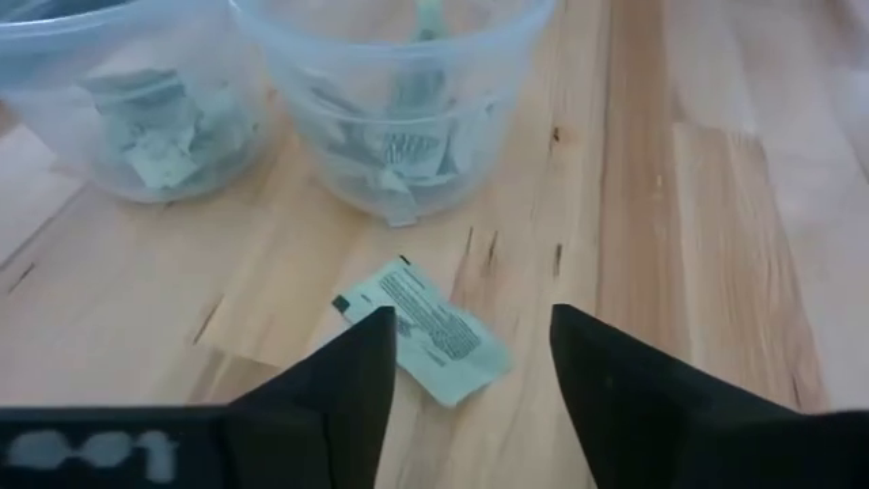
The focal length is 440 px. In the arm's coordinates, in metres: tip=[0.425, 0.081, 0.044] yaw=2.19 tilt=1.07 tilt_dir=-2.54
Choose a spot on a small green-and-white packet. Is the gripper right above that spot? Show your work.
Small green-and-white packet: pixel (428, 330)
Where the gripper would land: (466, 397)
Offset right in the image ≈ -0.013 m
Offset up in the image ≈ 0.024 m
Image right, in the arm's axes = (cos(yaw), sin(yaw)) = (cos(2.19), sin(2.19)) = (-0.580, 0.814)
Image up, in the arm's axes = (-sin(yaw), cos(yaw)) = (-0.814, -0.580)
Move = offset right * image right + offset up * image up = -0.013 * (-0.580, 0.814) + 0.024 * (-0.814, -0.580) = (-0.012, -0.025) m
Goal = tip + move = (0.425, 0.081) + (-0.012, -0.025) = (0.413, 0.056) m
Distance to move = sqrt((-0.012)^2 + (-0.025)^2) = 0.028 m
Lined up (within 0.02 m)? 0.028 >= 0.02, so no
